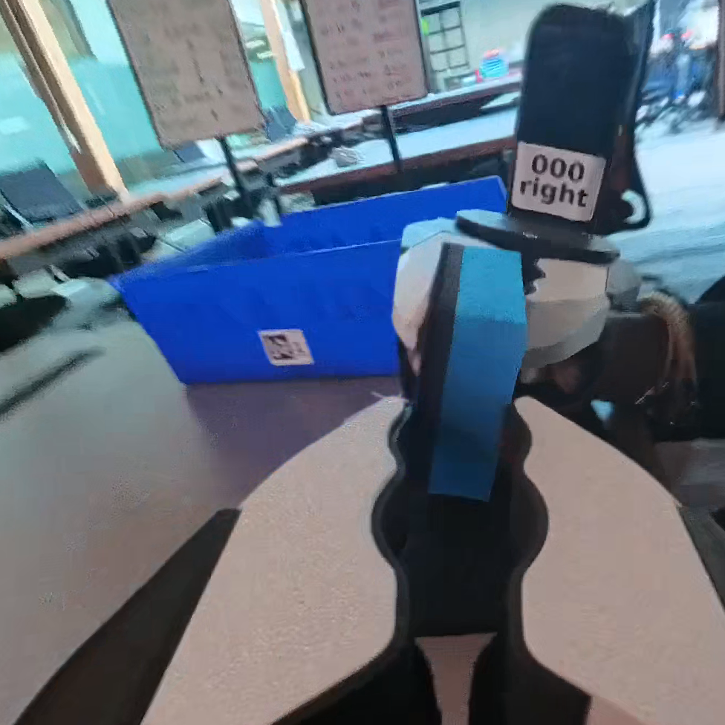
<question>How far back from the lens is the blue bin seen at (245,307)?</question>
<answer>49.9 cm</answer>
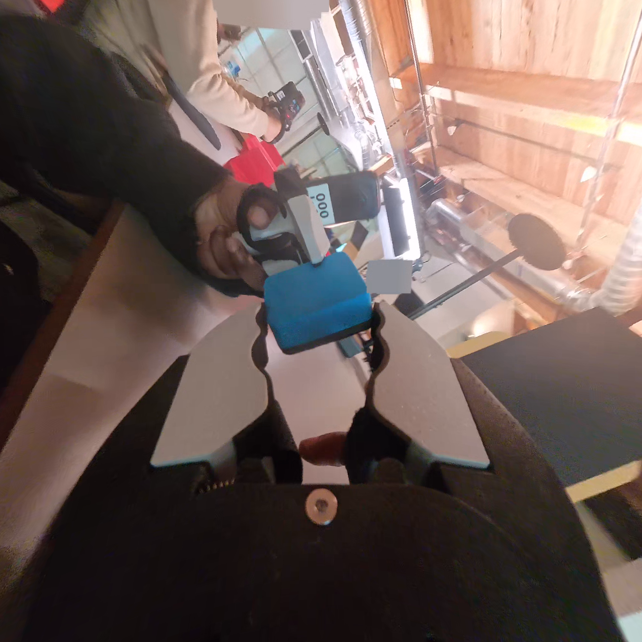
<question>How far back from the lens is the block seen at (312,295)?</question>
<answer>12.8 cm</answer>
